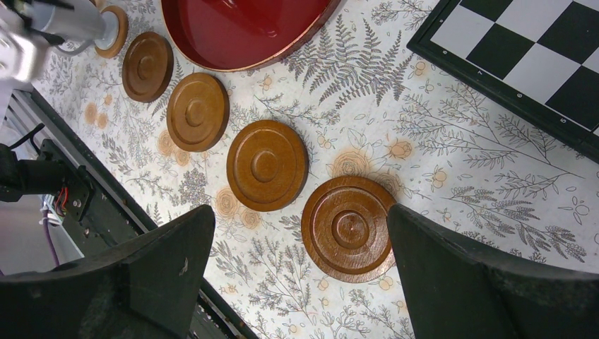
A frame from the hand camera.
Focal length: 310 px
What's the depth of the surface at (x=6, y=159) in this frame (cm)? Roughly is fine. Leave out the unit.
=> 48
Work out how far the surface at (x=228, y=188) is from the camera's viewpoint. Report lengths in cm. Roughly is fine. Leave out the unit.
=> 40
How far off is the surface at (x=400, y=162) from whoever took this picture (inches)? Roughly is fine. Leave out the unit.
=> 12
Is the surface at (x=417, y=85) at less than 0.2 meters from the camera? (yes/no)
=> No
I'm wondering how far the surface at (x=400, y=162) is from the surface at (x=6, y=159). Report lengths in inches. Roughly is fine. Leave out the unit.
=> 23
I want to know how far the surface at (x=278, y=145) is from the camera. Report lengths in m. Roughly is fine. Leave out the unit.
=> 0.36
